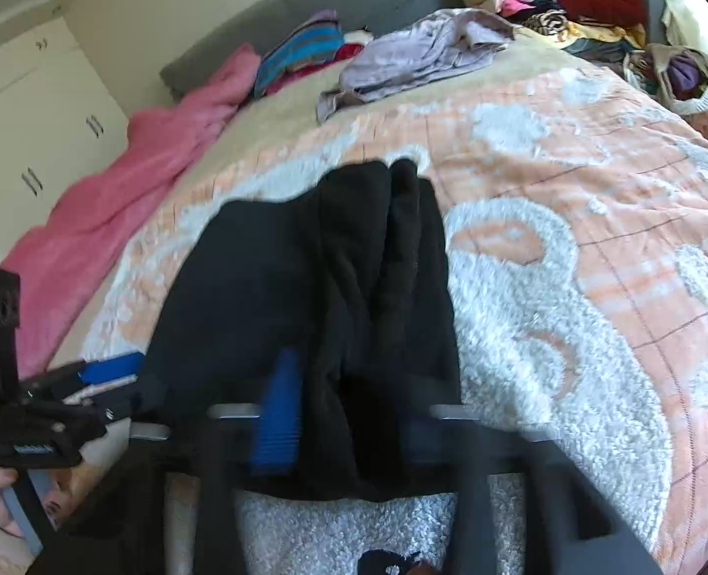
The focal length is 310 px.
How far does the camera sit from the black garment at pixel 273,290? 168 millimetres
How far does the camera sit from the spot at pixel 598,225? 156 millimetres
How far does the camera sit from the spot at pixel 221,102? 1232 millimetres
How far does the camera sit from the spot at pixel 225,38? 1376 millimetres
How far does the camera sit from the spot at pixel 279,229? 207 millimetres
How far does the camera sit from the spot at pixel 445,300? 154 millimetres
